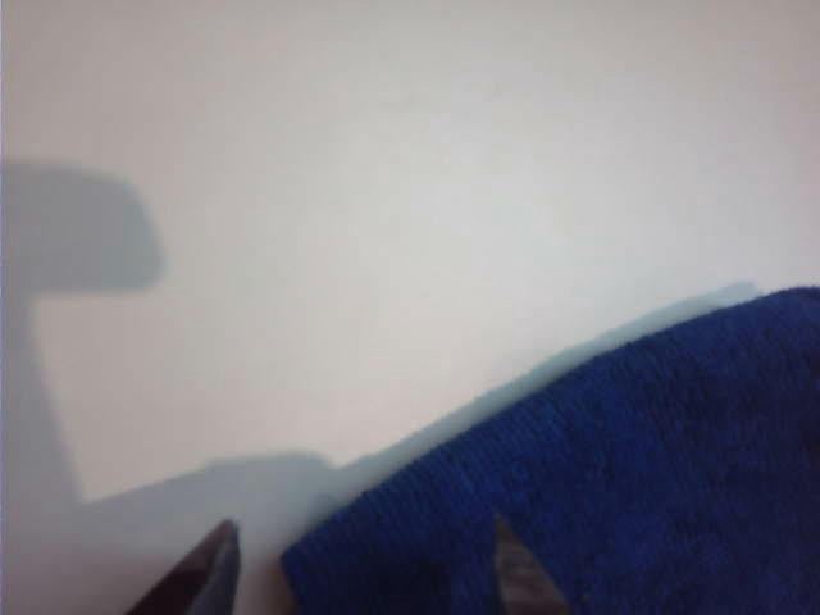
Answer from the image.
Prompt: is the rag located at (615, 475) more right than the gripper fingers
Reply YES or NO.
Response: YES

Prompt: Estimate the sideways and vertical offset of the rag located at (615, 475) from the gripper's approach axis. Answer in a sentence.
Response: The gripper should go 5.4 cm to the right and 2.1 cm down.

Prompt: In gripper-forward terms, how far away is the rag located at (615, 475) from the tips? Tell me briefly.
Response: Roughly 3.7 cm ahead of the tips.

